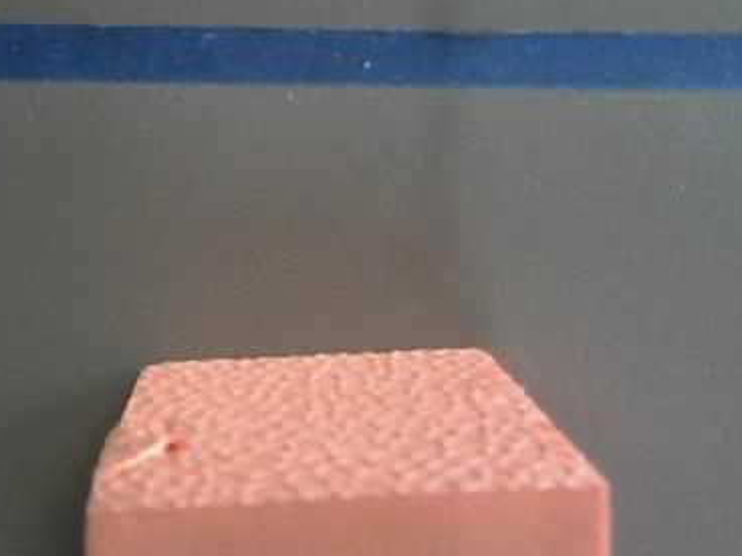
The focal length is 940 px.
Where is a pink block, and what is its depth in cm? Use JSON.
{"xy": [394, 494], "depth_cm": 10.6}
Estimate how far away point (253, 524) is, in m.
0.104
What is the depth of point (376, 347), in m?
0.164
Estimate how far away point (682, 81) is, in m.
0.162
